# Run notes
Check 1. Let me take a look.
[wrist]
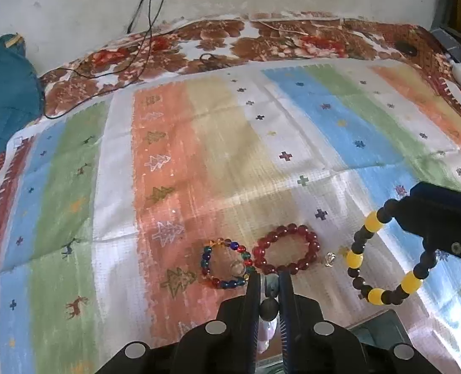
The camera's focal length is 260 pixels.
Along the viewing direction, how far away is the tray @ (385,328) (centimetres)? Approximately 17.1 cm.
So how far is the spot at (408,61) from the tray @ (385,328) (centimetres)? The distance is about 92.1 cm.
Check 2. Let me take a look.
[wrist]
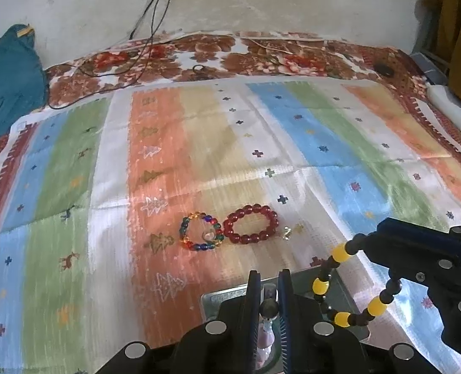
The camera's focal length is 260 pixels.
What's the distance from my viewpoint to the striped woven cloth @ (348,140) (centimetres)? That's 52.5 cm.
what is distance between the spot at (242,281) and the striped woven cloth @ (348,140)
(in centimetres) The distance is about 40.1 cm.
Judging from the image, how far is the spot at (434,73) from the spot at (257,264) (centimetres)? Approximately 124.7 cm.
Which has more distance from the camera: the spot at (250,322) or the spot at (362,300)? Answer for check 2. Probably the spot at (362,300).
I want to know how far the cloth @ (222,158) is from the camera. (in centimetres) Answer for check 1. Estimated at 39.4 cm.
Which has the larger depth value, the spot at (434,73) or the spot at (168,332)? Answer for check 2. That would be the spot at (434,73).
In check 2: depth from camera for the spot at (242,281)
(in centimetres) Somewhere near 29.7 cm.
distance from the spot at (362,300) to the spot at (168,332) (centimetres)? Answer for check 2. Just about 23.0 cm.
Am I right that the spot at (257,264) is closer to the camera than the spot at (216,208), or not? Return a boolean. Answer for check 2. true
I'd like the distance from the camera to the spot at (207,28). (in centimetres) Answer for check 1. Maybe 74.8 cm.
